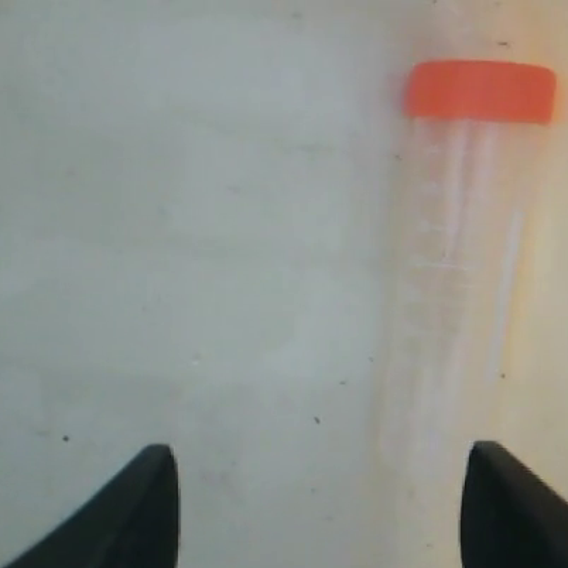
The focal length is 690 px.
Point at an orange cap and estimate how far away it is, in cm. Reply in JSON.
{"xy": [448, 91], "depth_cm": 16.3}
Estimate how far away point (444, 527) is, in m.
0.205
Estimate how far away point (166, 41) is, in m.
0.160
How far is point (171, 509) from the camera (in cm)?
10.9
